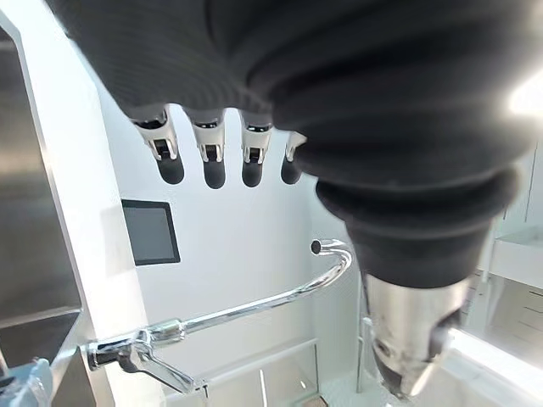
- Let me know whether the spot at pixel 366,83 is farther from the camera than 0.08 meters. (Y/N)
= N
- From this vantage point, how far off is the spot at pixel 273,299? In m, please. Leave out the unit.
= 0.474
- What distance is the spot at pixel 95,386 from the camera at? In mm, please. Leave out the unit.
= 364
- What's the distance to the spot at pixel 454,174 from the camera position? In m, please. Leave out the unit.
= 0.053
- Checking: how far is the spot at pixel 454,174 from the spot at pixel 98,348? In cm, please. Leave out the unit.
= 46.4
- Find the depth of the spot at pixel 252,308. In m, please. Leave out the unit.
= 0.455
